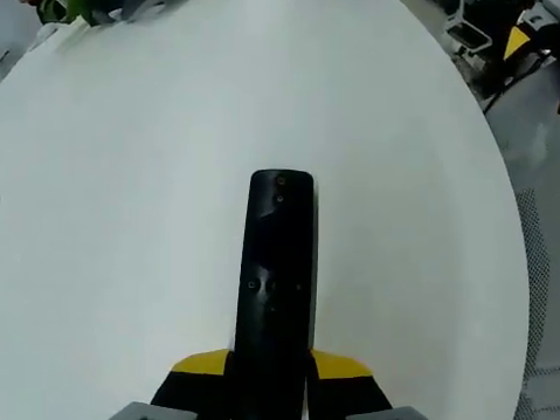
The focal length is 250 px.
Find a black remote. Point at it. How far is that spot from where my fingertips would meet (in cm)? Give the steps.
Where the fingertips would meet: pixel (267, 324), depth ≈ 12.4 cm
Black remote: pixel (274, 312), depth ≈ 11.6 cm
Forward = object depth - fingertip depth = 11.6 - 12.4 = -0.8 cm
Right of the fingertips ≈ 0.3 cm
Down from the fingertips ≈ -1.0 cm
Total distance = √(forward² + right² + down²) = √((-0.8)² + 0.3² + (-1.0)²) = 1.3 cm
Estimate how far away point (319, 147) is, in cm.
16.6
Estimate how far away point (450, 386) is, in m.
0.114
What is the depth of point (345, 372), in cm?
7.9
